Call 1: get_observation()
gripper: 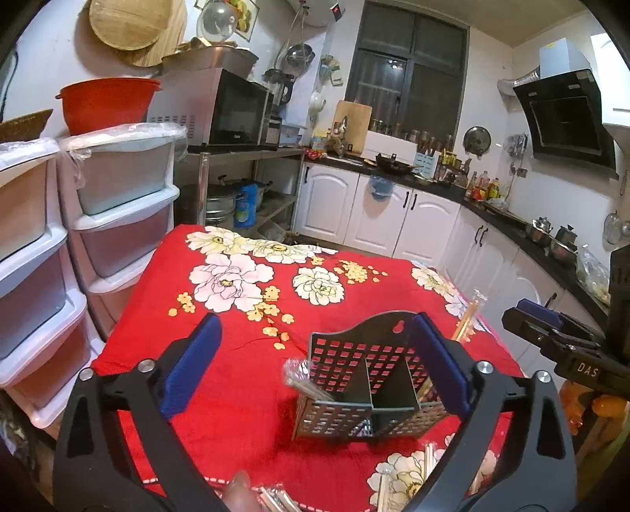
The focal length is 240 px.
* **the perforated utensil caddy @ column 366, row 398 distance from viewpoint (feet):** 0.6
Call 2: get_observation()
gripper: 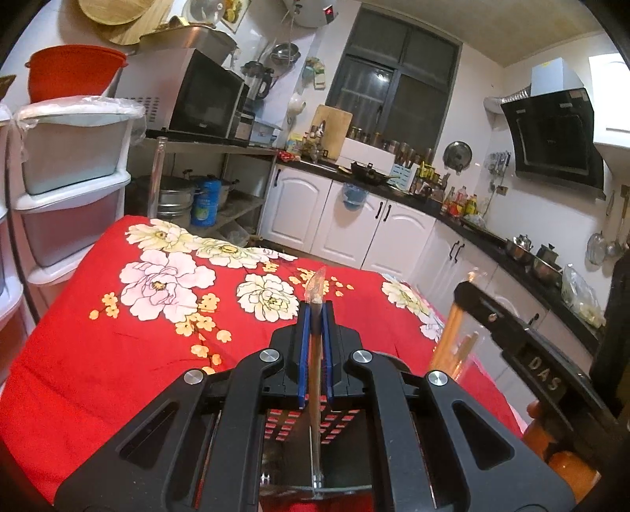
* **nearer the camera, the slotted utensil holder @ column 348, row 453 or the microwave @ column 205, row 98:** slotted utensil holder
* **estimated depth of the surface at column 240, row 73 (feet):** 3.0
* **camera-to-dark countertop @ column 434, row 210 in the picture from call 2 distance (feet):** 5.5
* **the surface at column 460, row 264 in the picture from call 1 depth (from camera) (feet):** 4.8
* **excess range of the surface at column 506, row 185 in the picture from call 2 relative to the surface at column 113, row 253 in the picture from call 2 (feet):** 3.8
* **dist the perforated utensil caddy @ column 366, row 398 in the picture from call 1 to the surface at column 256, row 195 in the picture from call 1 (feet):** 3.3
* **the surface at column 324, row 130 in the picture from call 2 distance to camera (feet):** 5.9
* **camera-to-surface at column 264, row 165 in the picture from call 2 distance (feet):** 5.3
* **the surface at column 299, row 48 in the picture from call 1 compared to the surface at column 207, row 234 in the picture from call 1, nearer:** surface at column 207, row 234 in the picture from call 1
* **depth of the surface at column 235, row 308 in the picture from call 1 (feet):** 1.3
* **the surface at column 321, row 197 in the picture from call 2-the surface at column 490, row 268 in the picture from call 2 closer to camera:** surface at column 490, row 268 in the picture from call 2
